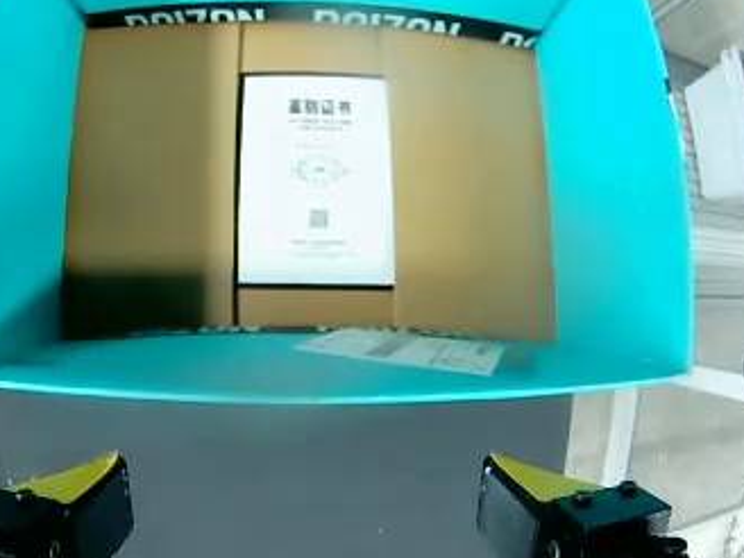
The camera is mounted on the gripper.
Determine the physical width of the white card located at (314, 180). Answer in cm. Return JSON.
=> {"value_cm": 11.3}
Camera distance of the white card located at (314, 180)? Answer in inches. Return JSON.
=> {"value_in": 13.7}
